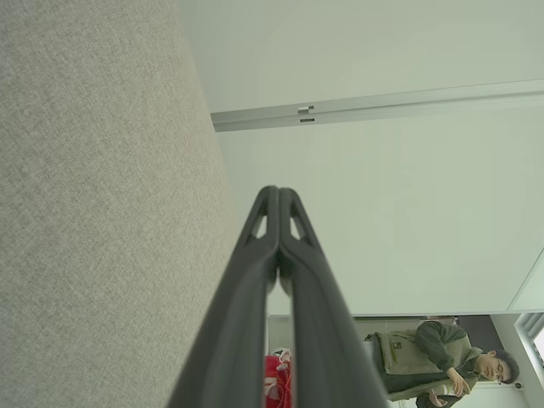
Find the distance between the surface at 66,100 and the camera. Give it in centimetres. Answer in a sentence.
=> It's roughly 15.0cm from the lens.
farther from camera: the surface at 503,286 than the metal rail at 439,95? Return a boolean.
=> true
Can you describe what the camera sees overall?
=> The view is turned on its side, with a dark gripper reaching up from the bottom edge into the middle. A speckled grey-beige surface fills the left, and large pale panels separated by a metal strip fill much of the right. Near the lower right corner there is a person in a green jacket, and something red and white shows beside the gripper.
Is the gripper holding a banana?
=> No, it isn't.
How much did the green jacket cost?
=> The photo can't show its price.
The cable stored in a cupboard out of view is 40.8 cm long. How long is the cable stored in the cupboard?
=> The cable is 40.8 cm long.
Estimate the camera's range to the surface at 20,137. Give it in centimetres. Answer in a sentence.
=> It's 12.9cm away.
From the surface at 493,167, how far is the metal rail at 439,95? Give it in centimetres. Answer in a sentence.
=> I'd say 26.4cm.
